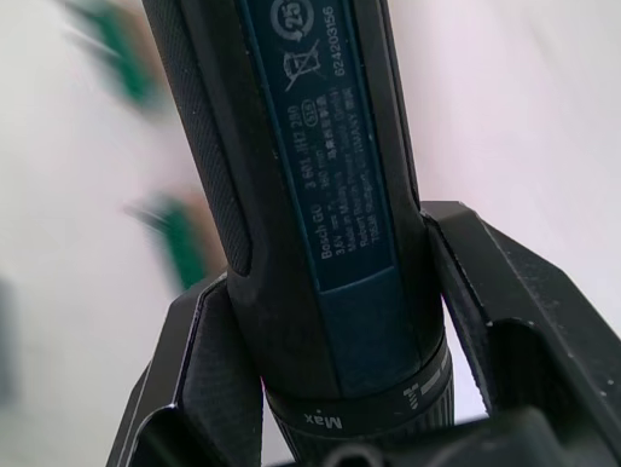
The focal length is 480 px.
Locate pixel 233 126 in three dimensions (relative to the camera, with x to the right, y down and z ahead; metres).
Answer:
(-0.010, -0.014, 0.061)

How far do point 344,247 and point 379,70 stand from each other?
0.02m

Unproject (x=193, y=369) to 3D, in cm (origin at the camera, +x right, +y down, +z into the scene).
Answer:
(-1.6, 1.9, 6.5)

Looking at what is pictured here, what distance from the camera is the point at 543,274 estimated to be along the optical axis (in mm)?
65

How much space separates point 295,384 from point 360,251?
2.5 centimetres

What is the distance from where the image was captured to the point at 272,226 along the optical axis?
0.07 metres

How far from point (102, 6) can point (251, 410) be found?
194 millimetres

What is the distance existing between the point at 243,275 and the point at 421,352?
0.03 m

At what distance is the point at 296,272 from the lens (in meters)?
0.07

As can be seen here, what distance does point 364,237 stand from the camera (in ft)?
0.22

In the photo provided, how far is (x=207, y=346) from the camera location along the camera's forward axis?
70mm

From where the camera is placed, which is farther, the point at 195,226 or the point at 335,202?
the point at 195,226

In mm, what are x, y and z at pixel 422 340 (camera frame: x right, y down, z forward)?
(18, 17, 78)

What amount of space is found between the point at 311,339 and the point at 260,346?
0.033 ft

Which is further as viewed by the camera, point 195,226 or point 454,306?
point 195,226

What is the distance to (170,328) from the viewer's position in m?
0.07

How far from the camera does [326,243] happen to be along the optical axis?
0.217 feet

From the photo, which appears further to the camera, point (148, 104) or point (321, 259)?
point (148, 104)

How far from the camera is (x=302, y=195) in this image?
0.207 ft

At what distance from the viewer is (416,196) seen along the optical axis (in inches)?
2.92
